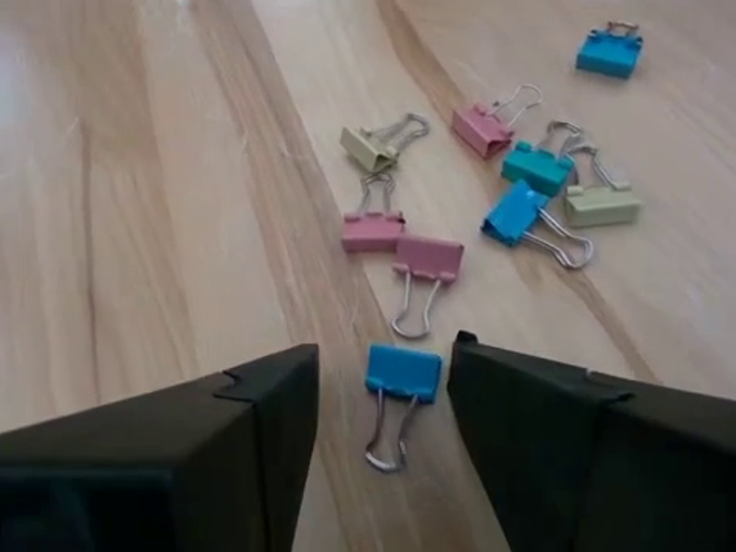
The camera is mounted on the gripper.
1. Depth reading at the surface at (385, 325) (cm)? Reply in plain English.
The camera is 12.4 centimeters from the surface at (385, 325).
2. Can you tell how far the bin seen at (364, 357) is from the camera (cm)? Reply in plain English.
No bin in view, so I can't say.
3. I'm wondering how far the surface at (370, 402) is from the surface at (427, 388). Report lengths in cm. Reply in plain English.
Best guess: 1.5 centimeters.
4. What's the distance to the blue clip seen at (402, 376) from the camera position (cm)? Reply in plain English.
It's about 11.1 centimeters away.
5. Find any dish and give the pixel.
I'd need a view that shows the dish, and this one doesn't.
